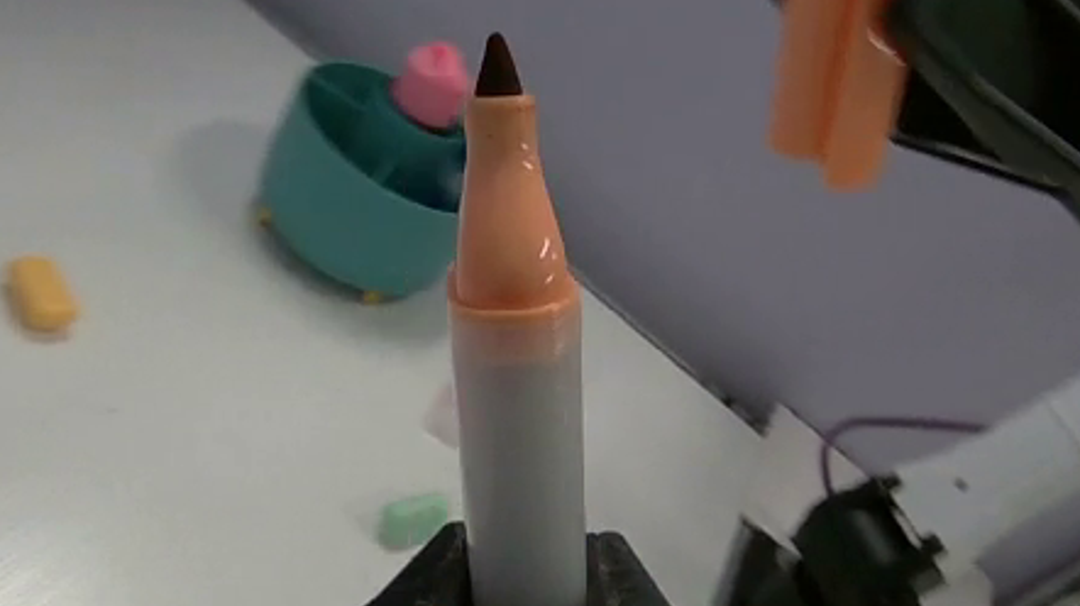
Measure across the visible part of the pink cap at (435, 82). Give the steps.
Real span: about 5.1 cm
Edges: (413, 120), (455, 49)
Apparent span = sqrt((455 - 413)^2 + (120 - 49)^2) = 82 px
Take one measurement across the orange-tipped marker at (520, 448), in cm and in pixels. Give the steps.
Real span: about 1.4 cm
Edges: (460, 453), (581, 444)
Apparent span = sqrt((581 - 460)^2 + (453 - 444)^2) = 121 px
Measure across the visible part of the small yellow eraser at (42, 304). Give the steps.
Real span: about 4.4 cm
Edges: (20, 259), (57, 333)
Apparent span = sqrt((57 - 20)^2 + (333 - 259)^2) = 83 px
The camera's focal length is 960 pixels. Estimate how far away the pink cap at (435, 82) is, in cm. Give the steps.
Distance from the camera = focal length * real span / apparent span = 960 * 5.1 / 82 = 59.7 cm
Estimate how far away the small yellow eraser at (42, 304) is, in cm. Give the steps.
Distance from the camera = focal length * real span / apparent span = 960 * 4.4 / 83 = 50.9 cm
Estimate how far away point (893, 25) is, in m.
0.15
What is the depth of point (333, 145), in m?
0.63
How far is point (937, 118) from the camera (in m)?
0.22
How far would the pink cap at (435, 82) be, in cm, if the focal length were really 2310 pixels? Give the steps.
Distance from the camera = focal length * real span / apparent span = 2310 * 5.1 / 82 = 143.7 cm
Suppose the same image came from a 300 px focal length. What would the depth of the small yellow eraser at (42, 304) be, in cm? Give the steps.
Distance from the camera = focal length * real span / apparent span = 300 * 4.4 / 83 = 15.9 cm
